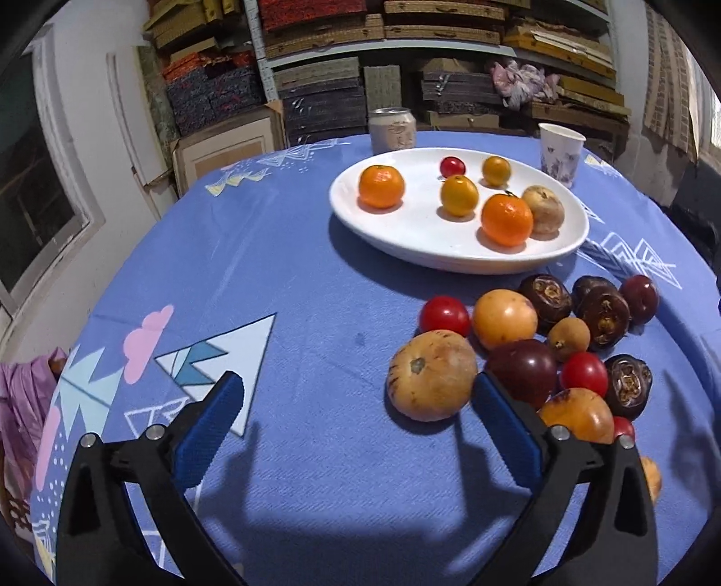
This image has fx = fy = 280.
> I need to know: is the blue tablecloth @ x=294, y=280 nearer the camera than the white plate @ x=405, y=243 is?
no
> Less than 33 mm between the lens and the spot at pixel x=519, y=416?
no
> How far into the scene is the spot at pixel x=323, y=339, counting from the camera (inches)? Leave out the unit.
7.0
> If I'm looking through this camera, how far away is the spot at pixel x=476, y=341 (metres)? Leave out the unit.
0.156
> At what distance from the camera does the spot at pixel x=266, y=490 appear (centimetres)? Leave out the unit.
11.2
